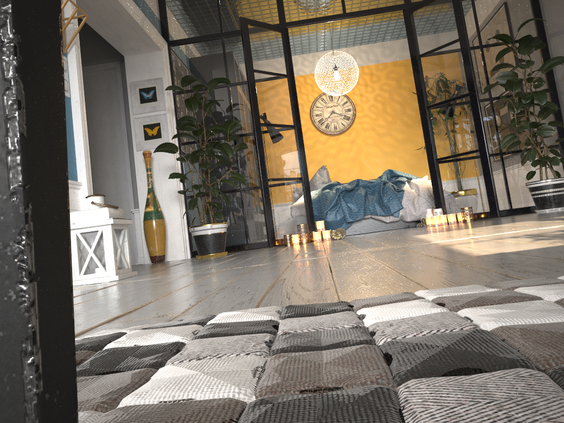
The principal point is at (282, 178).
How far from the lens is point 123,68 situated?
18.0 ft

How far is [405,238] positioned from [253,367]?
2750 millimetres

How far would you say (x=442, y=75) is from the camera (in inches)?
194

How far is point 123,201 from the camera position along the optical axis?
5.45 metres

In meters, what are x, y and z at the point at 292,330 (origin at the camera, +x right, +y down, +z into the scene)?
(0.01, 0.17, 0.56)

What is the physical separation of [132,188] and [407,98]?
4613 millimetres

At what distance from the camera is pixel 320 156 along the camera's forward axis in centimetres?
781

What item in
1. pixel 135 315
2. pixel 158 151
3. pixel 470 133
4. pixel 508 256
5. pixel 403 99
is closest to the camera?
pixel 135 315

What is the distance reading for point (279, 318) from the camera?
661 mm

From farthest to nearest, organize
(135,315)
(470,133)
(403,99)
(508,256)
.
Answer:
(403,99)
(470,133)
(508,256)
(135,315)

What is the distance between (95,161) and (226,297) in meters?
4.86

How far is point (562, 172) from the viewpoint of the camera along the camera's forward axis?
493 cm

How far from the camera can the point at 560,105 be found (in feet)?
16.3

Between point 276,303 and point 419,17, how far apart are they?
15.8ft

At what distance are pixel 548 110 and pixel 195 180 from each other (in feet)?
11.8

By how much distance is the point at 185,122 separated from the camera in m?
4.82

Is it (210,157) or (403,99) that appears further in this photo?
(403,99)

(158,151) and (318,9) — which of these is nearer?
(158,151)

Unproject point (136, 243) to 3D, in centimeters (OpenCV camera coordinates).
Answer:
(-158, 71, 532)

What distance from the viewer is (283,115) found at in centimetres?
504

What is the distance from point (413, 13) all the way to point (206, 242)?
10.5 ft

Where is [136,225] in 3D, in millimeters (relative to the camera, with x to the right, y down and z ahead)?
(-1582, 514, 5292)

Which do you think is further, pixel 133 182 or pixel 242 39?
pixel 133 182
